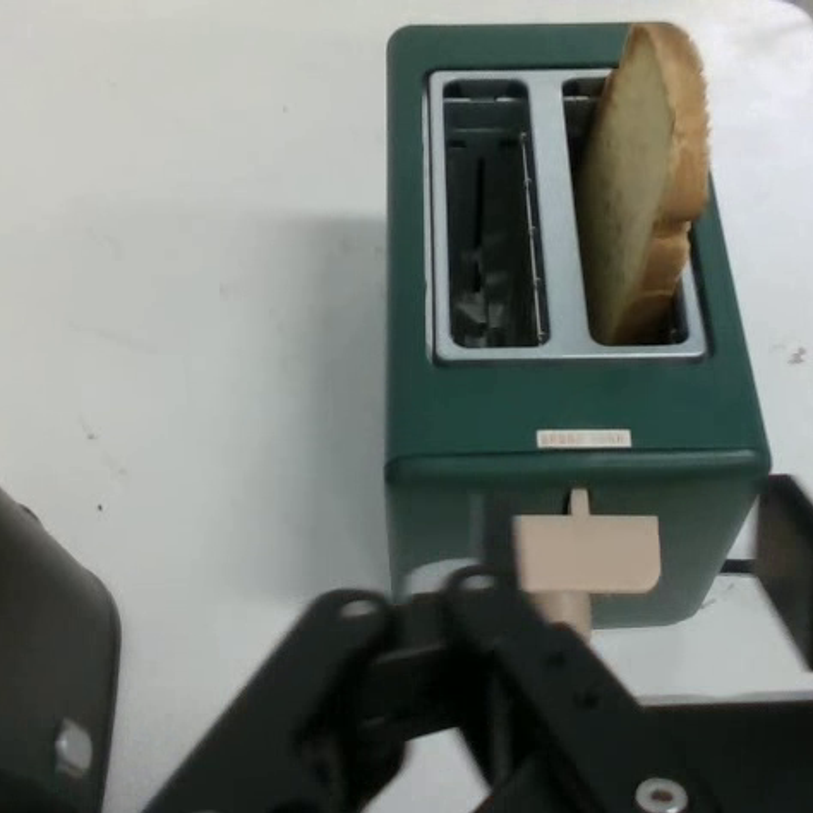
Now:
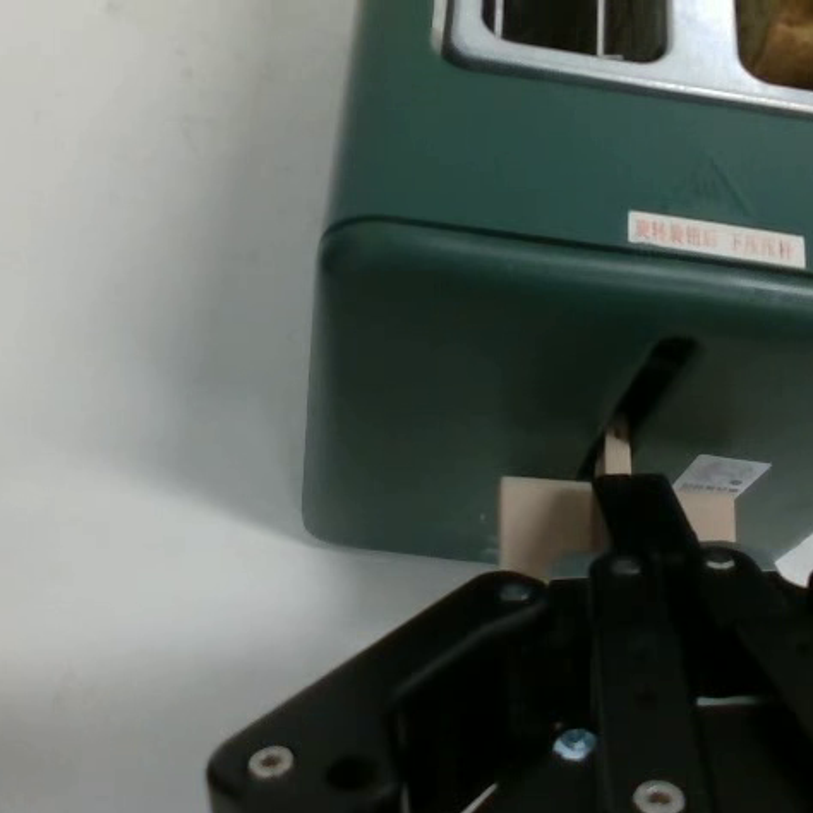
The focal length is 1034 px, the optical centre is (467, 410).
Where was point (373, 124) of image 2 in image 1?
[401, 406]
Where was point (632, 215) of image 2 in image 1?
[538, 432]
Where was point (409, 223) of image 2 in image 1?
[426, 456]
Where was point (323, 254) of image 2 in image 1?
[385, 476]
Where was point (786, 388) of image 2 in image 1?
[644, 505]
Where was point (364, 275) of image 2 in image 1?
[407, 484]
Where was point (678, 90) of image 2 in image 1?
[557, 357]
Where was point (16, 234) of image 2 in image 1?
[187, 455]
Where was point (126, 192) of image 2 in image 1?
[252, 416]
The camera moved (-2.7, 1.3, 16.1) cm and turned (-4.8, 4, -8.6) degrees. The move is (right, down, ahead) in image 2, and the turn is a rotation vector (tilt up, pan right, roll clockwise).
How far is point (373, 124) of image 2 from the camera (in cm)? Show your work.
In image 1: (401, 406)
Lens distortion: small
Without the rotation = (401, 406) rotated by (4.8, -4, 8.6) degrees = (336, 304)
Shift in y = 304 − 124 = 180 px
Pixels from centre = 304 − 410 = -106 px
Depth = (focal length × move down − pixels from centre × move ahead) ÷ shift = (1034 × 1.3 − (-106) × 16.1) ÷ 180 = (1344.2 − (-1706.6)) ÷ 180 = 3050.8 ÷ 180 = 16.9 cm
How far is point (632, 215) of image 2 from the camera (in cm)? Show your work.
In image 1: (538, 432)
Lens distortion: small
Without the rotation = (538, 432) rotated by (4.8, -4, 8.6) degrees = (468, 351)
Shift in x = 468 − 632 = -164 px
Pixels from centre = 468 − 467 = 1 px
Depth = (focal length × move right − pixels from centre × move ahead) ÷ shift = (1034 × (-2.7) − 1 × 16.1) ÷ (-164) = (-2791.8 − 16.1) ÷ (-164) = -2807.9 ÷ (-164) = 17.1 cm
